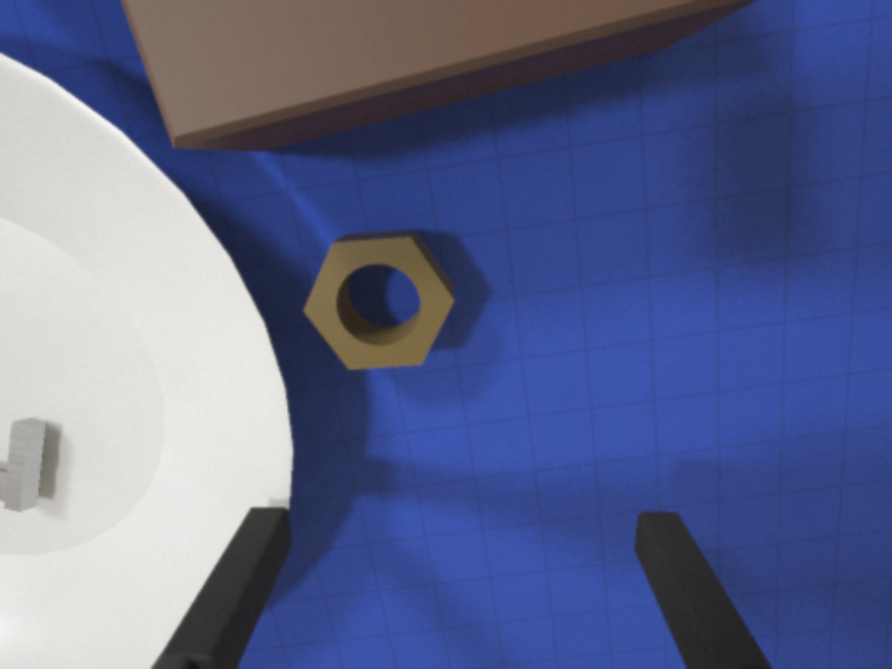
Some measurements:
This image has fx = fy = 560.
In the photo, the nut is found to the left of the gripper.
Along the tool axis, the nut sits beyond the tool tip by 1.4 cm.
The spot at pixel (x=61, y=194) sits 10.0 cm from the gripper's fingertips.
The axial distance from the jaws to the spot at pixel (x=394, y=256) is 1.0 cm.
The end effector points straight at the spot at pixel (x=547, y=326) after shifting 1.9 cm right and 3.5 cm up.
